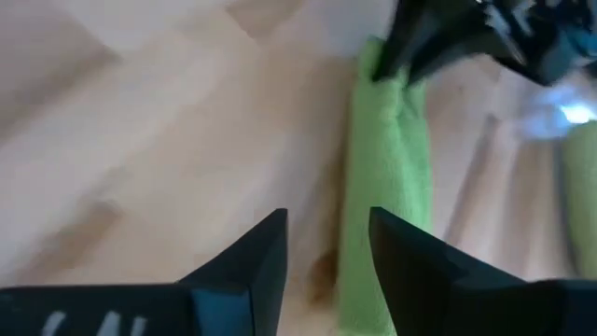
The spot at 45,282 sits 11.9 cm from the camera.
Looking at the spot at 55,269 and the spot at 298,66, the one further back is the spot at 298,66.
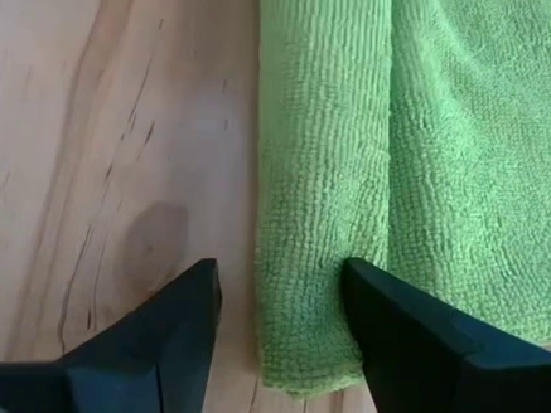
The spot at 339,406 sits 10.0 cm from the camera.
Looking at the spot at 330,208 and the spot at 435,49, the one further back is the spot at 435,49.
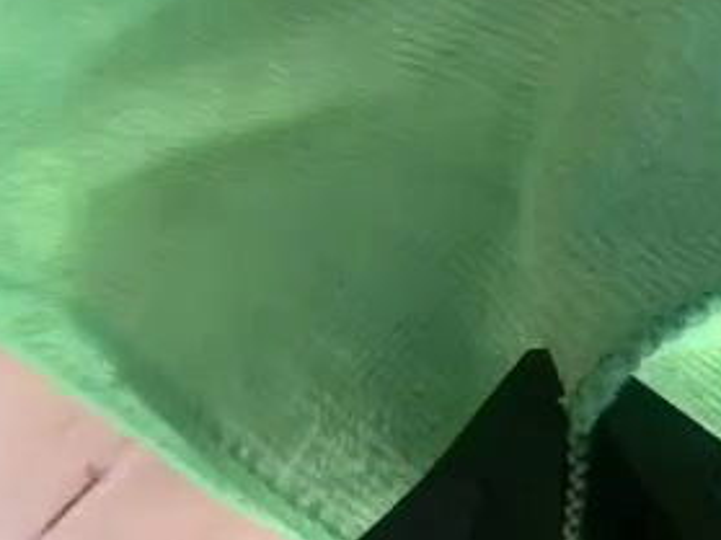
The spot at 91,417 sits 16.0 cm from the camera.
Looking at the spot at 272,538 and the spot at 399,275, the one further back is the spot at 272,538.
